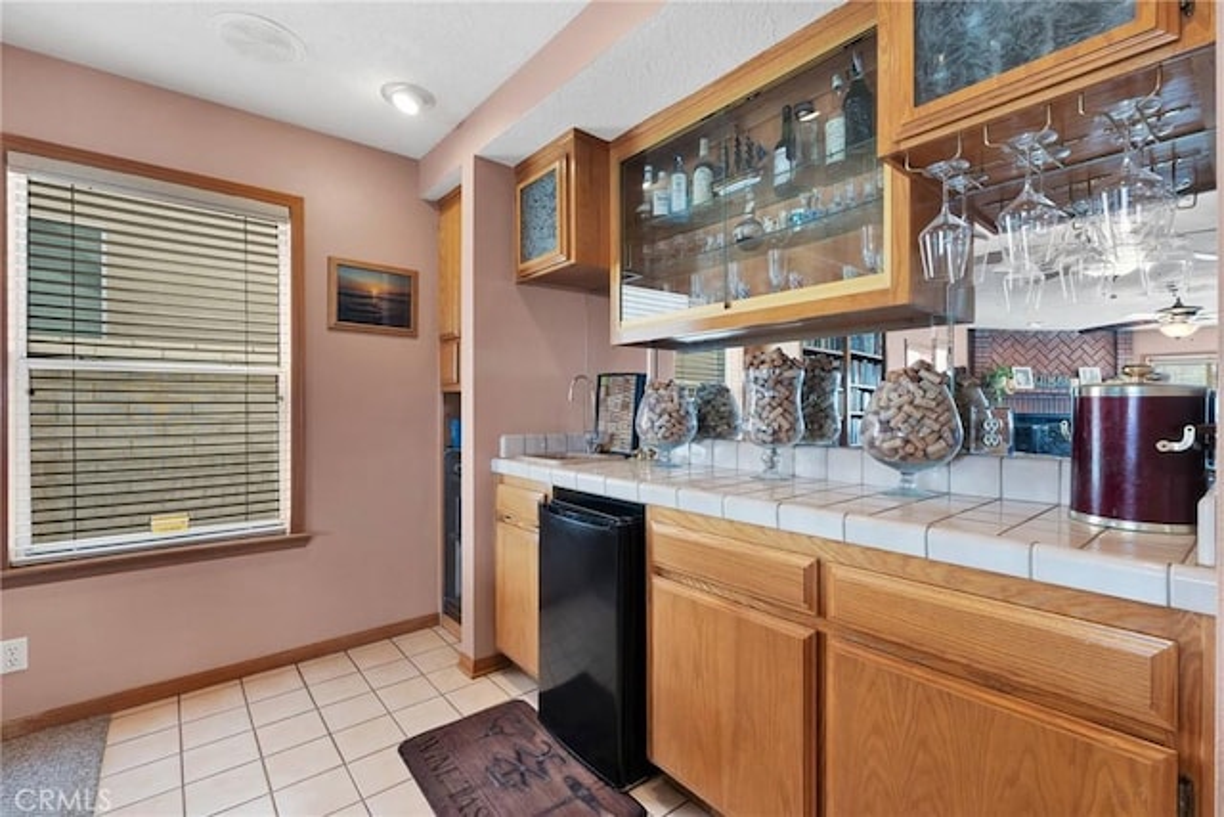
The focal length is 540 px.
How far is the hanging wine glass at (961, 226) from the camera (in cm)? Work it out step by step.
Endpoints: (958, 154), (958, 282)
Physical size ≈ 32.9 cm
Size in pixels = 282 − 154 = 128 px
Distance = focal length × physical size ÷ size in pixels = 540 × 32.9 ÷ 128 = 138.8 cm
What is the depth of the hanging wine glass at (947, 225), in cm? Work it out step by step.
Endpoints: (950, 158), (950, 284)
Physical size ≈ 30.3 cm
Size in pixels = 284 − 158 = 126 px
Distance = focal length × physical size ÷ size in pixels = 540 × 30.3 ÷ 126 = 129.9 cm
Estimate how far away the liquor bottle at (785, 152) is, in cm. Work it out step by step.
Endpoints: (786, 105), (782, 188)
Physical size ≈ 28.3 cm
Size in pixels = √((786 − 782)² + (188 − 105)²) = 83 px
Distance = focal length × physical size ÷ size in pixels = 540 × 28.3 ÷ 83 = 184.1 cm
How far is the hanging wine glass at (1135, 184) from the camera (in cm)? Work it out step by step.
Endpoints: (1130, 98), (1140, 267)
Physical size ≈ 32.4 cm
Size in pixels = √((1140 − 1130)² + (267 − 98)²) = 169 px
Distance = focal length × physical size ÷ size in pixels = 540 × 32.4 ÷ 169 = 103.5 cm
